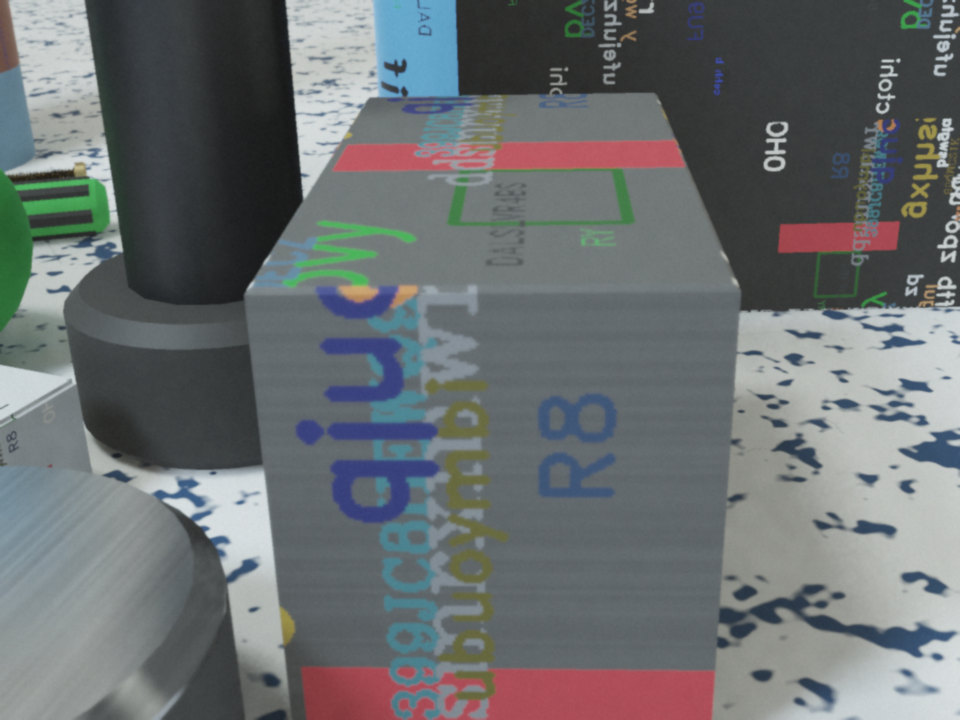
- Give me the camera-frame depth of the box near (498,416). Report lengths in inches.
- 6.3 in
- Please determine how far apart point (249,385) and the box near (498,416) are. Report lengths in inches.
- 4.3 in
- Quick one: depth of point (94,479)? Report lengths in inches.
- 7.6 in
